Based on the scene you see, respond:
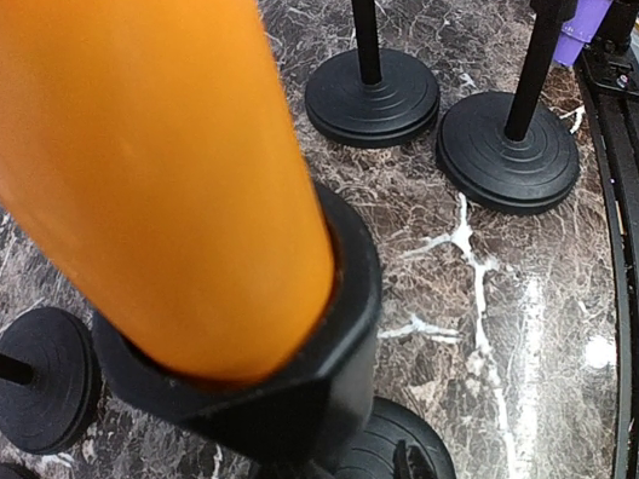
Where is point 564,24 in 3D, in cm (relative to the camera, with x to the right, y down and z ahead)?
(13.9, -12.4, 18.7)

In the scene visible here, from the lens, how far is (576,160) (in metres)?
0.262

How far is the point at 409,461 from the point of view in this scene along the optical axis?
0.077m

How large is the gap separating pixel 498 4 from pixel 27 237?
21.48 inches

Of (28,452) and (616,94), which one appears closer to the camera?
(28,452)

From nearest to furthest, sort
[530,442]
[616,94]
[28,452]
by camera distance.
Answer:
[530,442]
[28,452]
[616,94]

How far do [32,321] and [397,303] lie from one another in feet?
0.886

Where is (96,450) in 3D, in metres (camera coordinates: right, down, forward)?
(-0.150, 0.139, 0.225)

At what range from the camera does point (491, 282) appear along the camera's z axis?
245 mm

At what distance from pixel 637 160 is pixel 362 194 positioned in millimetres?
240

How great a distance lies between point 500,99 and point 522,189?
85 mm

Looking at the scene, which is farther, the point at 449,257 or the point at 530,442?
the point at 449,257

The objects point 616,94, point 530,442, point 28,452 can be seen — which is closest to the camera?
point 530,442

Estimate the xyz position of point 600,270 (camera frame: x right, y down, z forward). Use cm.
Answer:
(18.9, 2.0, 23.5)

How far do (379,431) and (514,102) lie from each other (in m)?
0.218

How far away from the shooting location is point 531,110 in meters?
0.240

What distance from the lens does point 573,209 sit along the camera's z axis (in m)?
0.259

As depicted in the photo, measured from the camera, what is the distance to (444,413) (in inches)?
8.36

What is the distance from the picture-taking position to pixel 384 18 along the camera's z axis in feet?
1.283

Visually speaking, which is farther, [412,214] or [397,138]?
[397,138]

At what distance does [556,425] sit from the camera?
196 millimetres

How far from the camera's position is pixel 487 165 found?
10.47 inches

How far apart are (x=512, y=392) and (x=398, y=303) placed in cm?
8.8
